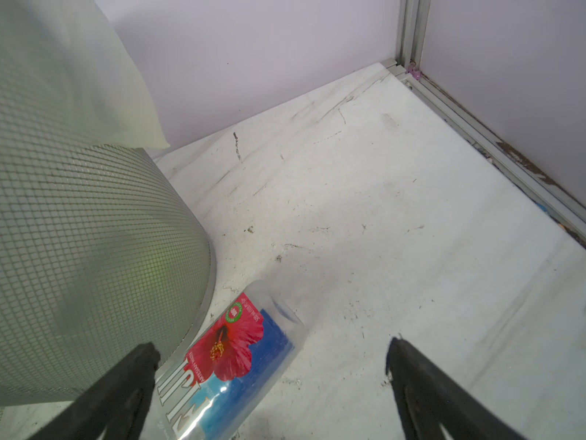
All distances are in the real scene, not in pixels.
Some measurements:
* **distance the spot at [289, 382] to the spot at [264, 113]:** 384 millimeters
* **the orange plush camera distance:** Not found
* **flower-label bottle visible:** True
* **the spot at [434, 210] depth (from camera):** 279 millimeters
